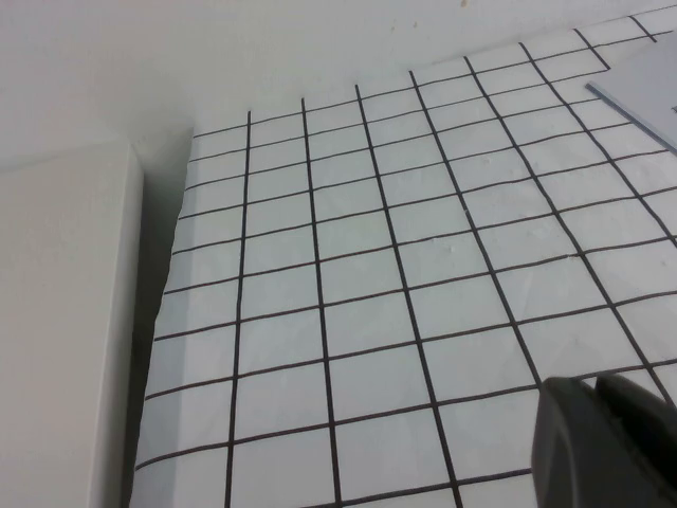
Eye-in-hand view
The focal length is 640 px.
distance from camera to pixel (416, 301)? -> 352 mm.
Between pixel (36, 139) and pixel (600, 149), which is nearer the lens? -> Pixel (600, 149).
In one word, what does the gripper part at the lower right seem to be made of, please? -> Plastic
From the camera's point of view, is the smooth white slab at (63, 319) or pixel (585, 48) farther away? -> Pixel (585, 48).
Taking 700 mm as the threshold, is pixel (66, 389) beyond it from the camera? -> No.
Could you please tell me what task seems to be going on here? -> Unclear; no object being handled
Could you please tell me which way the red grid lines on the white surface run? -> The grid lines are black rather than red, and they run in two crossing directions.
